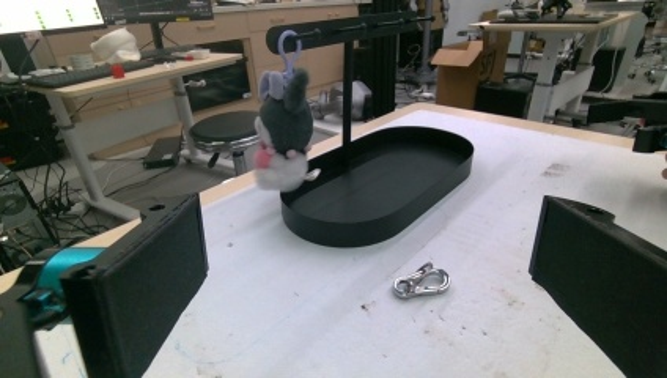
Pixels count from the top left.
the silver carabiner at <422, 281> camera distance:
28.9 centimeters.
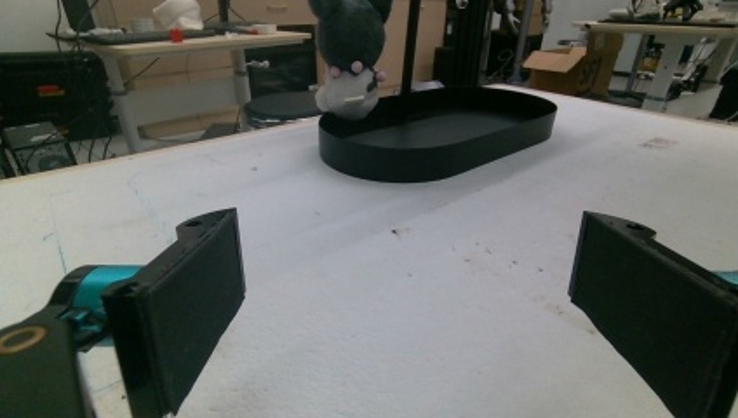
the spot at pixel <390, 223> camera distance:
25.3 centimeters.
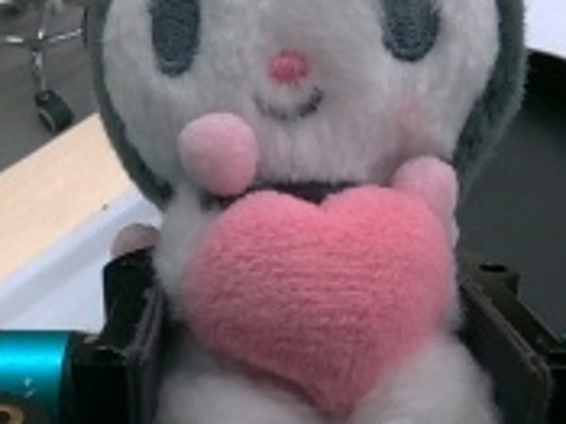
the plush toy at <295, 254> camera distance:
6.6 centimeters.
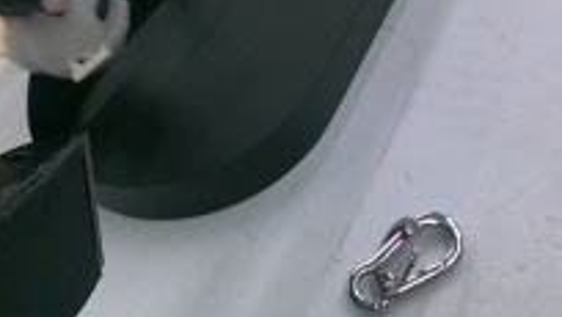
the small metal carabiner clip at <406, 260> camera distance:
22.7 centimeters.
